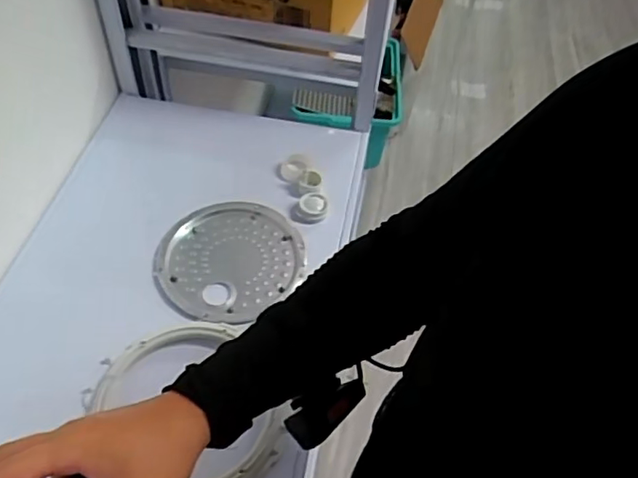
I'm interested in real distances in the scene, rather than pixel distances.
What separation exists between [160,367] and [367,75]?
519mm

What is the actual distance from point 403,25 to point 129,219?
1923mm

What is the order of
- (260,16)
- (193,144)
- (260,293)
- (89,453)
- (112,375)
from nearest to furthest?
(89,453)
(112,375)
(260,293)
(193,144)
(260,16)

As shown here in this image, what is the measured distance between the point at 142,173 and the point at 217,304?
0.260 m

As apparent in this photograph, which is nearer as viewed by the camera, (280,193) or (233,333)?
(233,333)

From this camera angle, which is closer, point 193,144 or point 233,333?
point 233,333

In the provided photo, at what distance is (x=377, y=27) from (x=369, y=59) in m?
0.045

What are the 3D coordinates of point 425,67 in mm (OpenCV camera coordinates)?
(475, -764, 2579)

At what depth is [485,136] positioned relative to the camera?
2699mm

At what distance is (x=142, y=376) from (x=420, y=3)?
2255 mm

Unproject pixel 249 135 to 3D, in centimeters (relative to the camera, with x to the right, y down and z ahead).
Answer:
(-10.9, -16.3, 91.3)

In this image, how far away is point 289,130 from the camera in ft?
3.036

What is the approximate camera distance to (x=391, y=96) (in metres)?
1.868

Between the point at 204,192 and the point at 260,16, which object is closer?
the point at 204,192

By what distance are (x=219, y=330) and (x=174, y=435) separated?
0.904 ft

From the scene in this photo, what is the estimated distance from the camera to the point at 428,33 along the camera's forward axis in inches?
102.40

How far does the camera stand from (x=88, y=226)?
0.820m

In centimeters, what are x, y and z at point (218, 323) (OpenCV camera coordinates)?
(-11.7, 9.8, 67.5)

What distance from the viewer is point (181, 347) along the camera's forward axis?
655 mm

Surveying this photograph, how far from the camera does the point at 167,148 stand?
0.859 meters

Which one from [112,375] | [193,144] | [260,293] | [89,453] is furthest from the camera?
[193,144]

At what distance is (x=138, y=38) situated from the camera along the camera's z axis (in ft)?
2.991

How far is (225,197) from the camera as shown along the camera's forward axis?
2.964 ft
